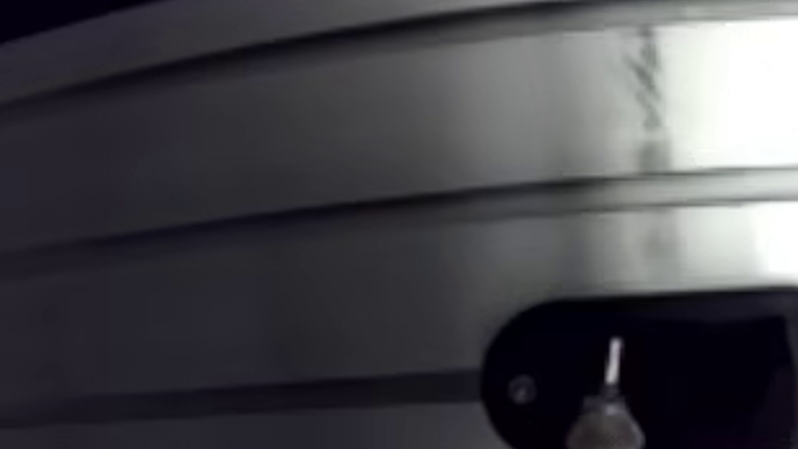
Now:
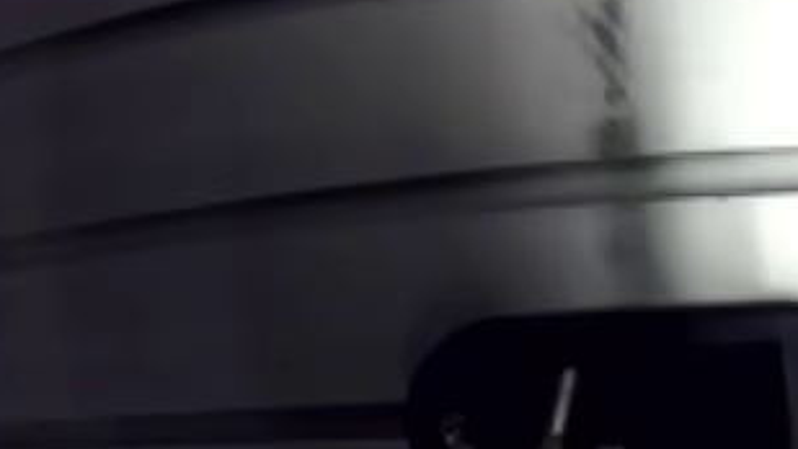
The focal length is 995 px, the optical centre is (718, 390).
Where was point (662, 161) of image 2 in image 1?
[689, 175]
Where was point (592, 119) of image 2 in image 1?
[633, 143]
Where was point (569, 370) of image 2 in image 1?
[616, 338]
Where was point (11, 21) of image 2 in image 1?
[127, 48]
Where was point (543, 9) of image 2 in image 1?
[594, 54]
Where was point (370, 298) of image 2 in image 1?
[450, 284]
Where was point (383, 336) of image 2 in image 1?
[460, 316]
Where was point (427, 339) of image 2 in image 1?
[497, 318]
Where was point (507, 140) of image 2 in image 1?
[566, 158]
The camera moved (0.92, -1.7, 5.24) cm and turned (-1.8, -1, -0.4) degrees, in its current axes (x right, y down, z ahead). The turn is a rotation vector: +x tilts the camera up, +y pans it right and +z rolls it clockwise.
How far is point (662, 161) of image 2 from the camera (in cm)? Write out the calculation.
Same point in image 1: (689, 175)
Lens distortion: small
With the camera's turn undone = (689, 175) rotated by (1.8, 1, 0.4) degrees = (708, 142)
Shift in x = 708 - 662 = 46 px
Pixels from centre = 708 - 718 = -10 px
Depth = (focal length · move right - pixels from centre · move ahead) / shift = (995 · 0.92 - (-10) · 5.24) / 46 = (915.4 - (-52.4)) / 46 = 967.8 / 46 = 21.0 cm
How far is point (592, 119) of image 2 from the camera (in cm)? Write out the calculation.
Same point in image 1: (633, 143)
Lens distortion: too large to triangulate
Depth by eye ≈ 20.2 cm
